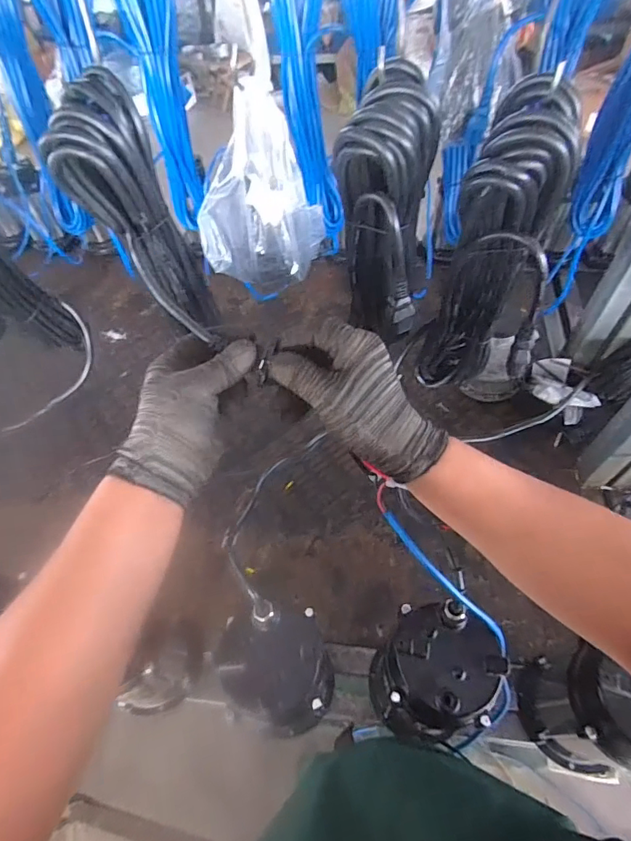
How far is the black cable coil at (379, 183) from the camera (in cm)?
38.9
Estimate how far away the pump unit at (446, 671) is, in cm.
49.6
